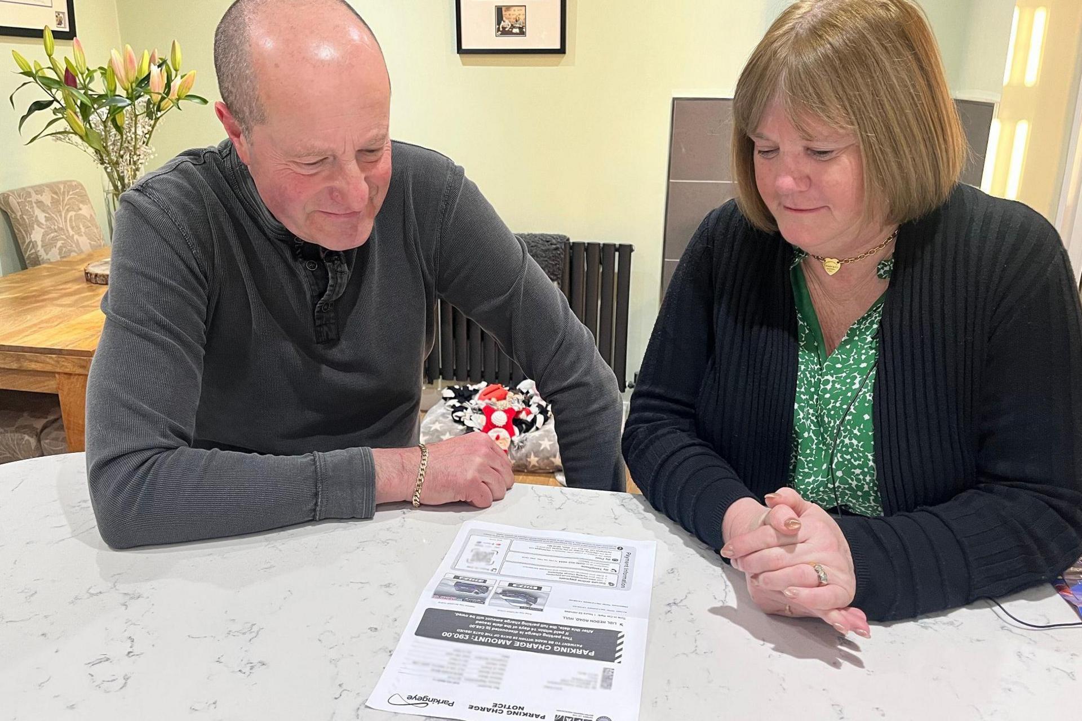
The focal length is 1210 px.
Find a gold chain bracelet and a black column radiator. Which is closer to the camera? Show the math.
Gold chain bracelet: at (420, 475), depth ≈ 111.9 cm
Black column radiator: at (586, 302), depth ≈ 277.7 cm
Depths: 111.9 < 277.7
Answer: gold chain bracelet
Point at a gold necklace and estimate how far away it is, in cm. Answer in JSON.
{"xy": [839, 263], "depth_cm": 114.2}
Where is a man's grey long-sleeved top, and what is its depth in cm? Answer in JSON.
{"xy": [303, 348], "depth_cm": 126.6}
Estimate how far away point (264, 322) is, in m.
1.25
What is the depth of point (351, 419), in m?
1.31
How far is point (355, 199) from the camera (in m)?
1.15
